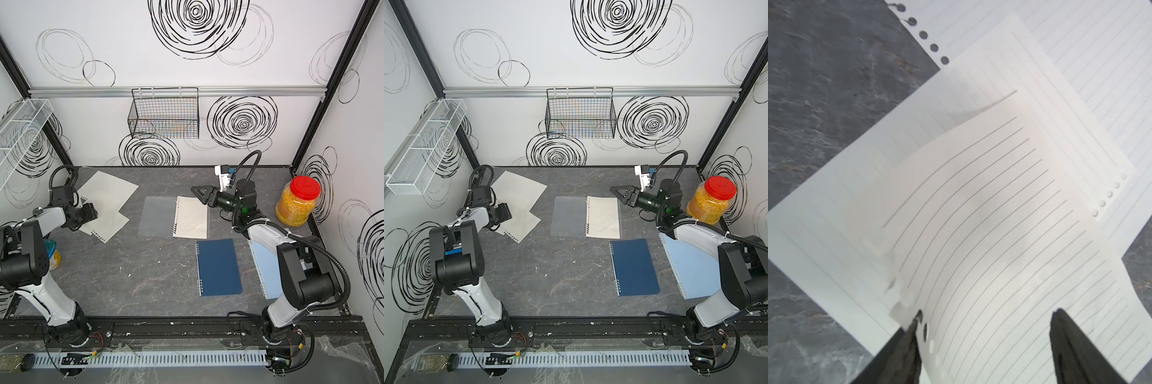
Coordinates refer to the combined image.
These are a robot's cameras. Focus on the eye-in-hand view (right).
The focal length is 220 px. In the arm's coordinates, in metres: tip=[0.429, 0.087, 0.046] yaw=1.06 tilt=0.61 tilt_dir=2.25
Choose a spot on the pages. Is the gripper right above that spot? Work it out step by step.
Pages: at (1001, 249)
Where the gripper would land: (974, 286)
Offset right in the image ≈ 0.017 m
Offset up in the image ≈ 0.021 m
Image right, in the arm's axes = (cos(yaw), sin(yaw)) = (cos(1.06), sin(1.06)) = (0.489, 0.872)
Image up, in the arm's axes = (-sin(yaw), cos(yaw)) = (-0.872, 0.489)
Move = offset right · image right + offset up · image up = 0.017 · (0.489, 0.872) + 0.021 · (-0.872, 0.489) = (-0.010, 0.025) m
Target = tip + move = (0.429, 0.087) + (-0.010, 0.025) = (0.419, 0.112) m
Distance to move = √((-0.010)² + 0.025²) = 0.027 m
Lined up (within 0.02 m)? 0.027 ≥ 0.02, so no
